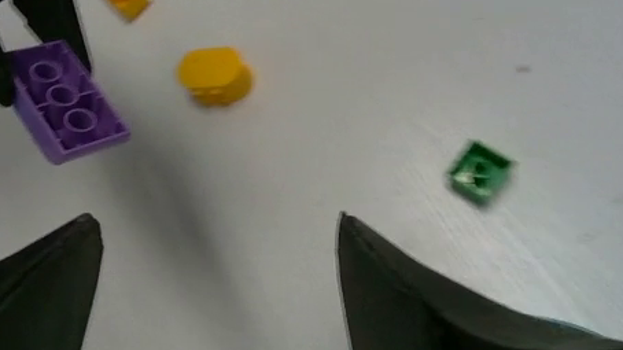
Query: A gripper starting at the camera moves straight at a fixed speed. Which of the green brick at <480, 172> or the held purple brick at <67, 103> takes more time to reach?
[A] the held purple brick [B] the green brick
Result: B
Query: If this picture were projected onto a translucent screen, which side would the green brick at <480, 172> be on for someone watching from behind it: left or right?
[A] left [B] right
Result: A
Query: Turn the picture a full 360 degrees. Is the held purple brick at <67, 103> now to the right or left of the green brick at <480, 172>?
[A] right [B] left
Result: B
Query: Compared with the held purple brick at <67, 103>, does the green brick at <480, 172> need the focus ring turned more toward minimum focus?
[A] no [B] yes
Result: A
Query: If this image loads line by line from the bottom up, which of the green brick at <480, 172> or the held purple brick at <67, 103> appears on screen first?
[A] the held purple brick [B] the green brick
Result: B
